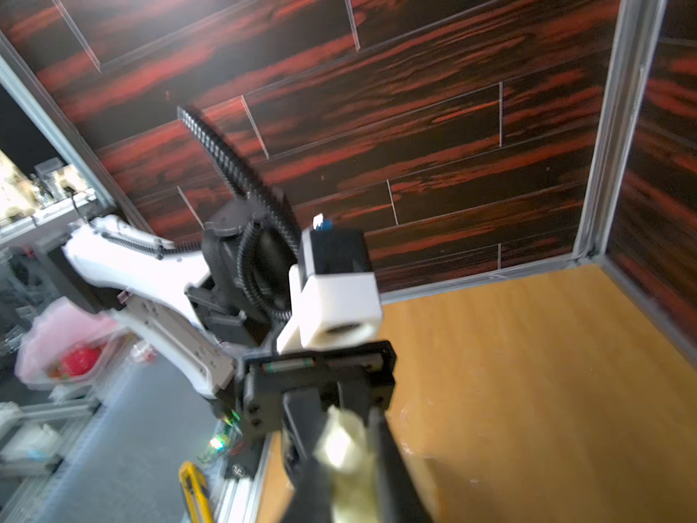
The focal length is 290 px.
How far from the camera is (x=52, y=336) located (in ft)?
3.003

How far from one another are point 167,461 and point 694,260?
38.39 inches

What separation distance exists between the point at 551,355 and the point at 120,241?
67.8 centimetres

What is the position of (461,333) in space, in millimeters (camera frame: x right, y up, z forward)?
(233, -139, 607)

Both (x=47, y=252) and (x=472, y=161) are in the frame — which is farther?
(x=472, y=161)

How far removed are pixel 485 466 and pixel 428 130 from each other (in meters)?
0.539

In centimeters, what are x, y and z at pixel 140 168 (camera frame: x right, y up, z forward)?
(-45.6, 19.1, 63.8)

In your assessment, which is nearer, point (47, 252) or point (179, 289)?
point (179, 289)

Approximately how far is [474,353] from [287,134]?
543 mm

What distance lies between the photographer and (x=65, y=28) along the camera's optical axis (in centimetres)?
49.7

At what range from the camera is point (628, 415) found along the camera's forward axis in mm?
427

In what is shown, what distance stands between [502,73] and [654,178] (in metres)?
0.304

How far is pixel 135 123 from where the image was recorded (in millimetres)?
584

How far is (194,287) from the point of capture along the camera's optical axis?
0.292 m

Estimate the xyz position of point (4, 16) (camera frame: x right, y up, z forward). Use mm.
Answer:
(-581, 387, 493)

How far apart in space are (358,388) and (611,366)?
53.3 cm

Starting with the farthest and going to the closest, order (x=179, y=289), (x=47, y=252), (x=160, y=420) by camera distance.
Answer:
(x=160, y=420) → (x=47, y=252) → (x=179, y=289)

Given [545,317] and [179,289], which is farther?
[545,317]

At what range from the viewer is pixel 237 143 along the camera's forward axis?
59.5 cm

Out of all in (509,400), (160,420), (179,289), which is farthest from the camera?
(160,420)

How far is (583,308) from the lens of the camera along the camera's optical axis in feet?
1.863

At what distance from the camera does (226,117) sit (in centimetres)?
56.8

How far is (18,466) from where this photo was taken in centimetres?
66.8
